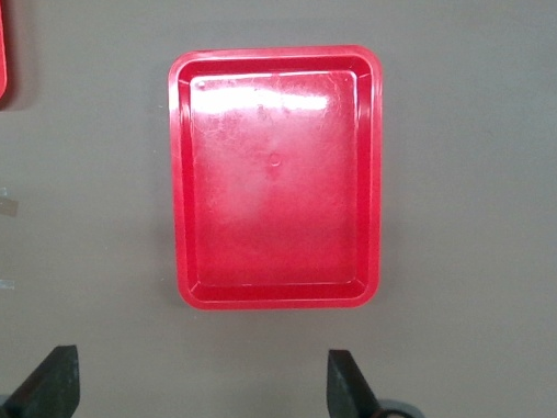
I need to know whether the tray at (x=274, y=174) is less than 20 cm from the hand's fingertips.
Nope.
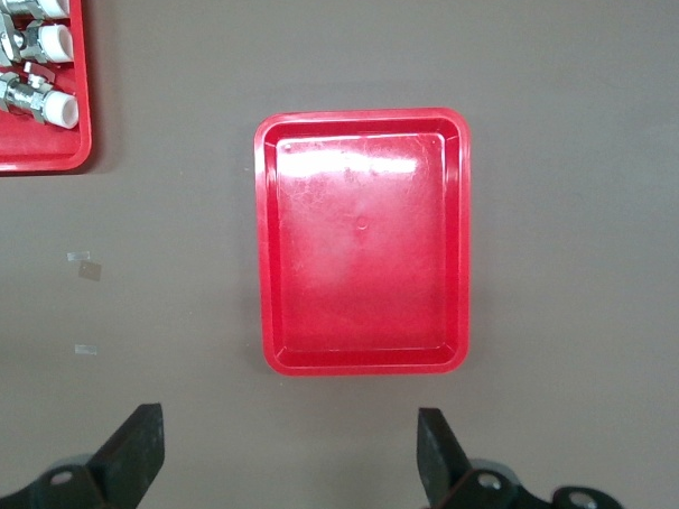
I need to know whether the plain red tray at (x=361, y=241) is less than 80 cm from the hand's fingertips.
Yep.
